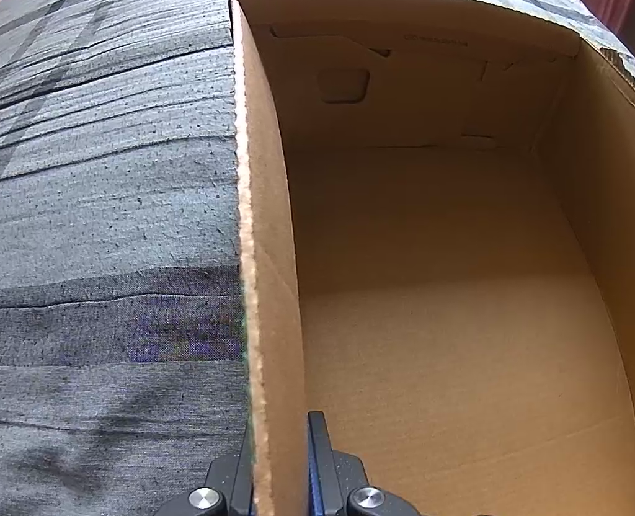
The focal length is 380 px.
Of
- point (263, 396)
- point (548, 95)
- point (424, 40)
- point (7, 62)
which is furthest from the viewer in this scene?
point (7, 62)

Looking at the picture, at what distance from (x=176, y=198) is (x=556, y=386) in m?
0.251

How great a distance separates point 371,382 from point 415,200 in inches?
4.58

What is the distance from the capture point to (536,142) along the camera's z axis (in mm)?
259

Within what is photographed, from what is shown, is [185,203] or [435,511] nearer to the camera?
[435,511]

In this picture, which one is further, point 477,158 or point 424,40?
point 477,158

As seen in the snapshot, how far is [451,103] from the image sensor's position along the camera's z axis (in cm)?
23.0

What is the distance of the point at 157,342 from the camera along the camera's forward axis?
0.577 feet

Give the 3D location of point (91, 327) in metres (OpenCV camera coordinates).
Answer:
(-0.122, 0.034, 0.178)

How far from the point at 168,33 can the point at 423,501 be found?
476mm

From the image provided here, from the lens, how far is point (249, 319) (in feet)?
0.226

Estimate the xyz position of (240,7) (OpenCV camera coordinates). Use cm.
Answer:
(-3.2, -12.3, 15.3)

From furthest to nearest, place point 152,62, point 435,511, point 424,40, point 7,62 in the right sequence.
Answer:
point 7,62 → point 152,62 → point 424,40 → point 435,511

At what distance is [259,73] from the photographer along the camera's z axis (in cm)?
14.5

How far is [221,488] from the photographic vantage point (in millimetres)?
75

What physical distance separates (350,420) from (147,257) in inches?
5.54

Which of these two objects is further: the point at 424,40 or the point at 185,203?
the point at 185,203

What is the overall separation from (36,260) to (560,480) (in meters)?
0.338

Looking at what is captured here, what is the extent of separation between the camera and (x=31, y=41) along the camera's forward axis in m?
0.381

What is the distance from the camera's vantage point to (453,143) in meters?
0.258

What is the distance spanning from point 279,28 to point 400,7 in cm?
6.5

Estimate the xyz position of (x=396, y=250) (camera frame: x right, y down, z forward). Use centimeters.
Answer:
(4.4, -0.5, 21.0)

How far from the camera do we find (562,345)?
0.186m
